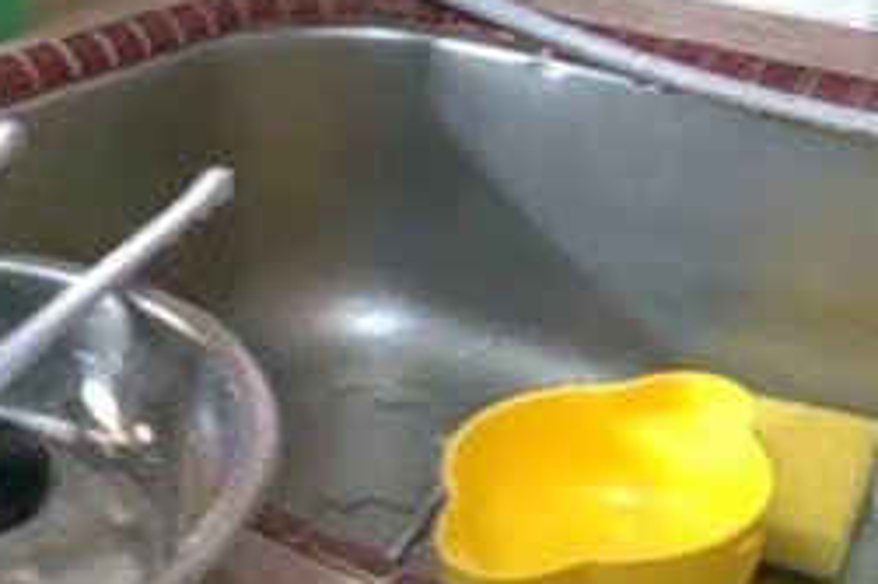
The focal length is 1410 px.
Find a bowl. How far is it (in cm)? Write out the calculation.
Location: (606, 505)
Endpoints: (435, 540), (771, 495)
Size in the image = √((771 − 435)² + (540 − 495)²) = 339 px
Physical size ≈ 10.9 cm
Depth = focal length × physical size / size in the image = 1410 × 10.9 / 339 = 45.3 cm
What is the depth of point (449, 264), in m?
0.616
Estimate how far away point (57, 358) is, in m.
0.271
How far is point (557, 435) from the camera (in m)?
0.502
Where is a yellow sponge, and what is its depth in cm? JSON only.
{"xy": [823, 445], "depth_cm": 52.2}
